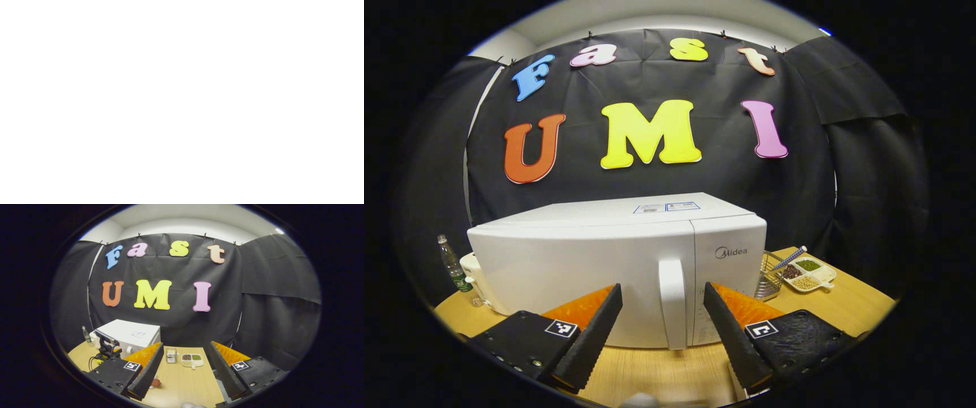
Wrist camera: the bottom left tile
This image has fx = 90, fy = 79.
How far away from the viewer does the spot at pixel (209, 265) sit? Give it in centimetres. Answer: 77.8
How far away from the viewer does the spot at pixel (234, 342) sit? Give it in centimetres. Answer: 85.2
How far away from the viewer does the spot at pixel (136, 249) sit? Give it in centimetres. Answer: 69.6
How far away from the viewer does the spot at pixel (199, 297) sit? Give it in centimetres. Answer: 81.2
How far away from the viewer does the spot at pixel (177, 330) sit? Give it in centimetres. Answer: 85.8
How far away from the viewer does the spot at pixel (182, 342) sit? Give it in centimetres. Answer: 87.6
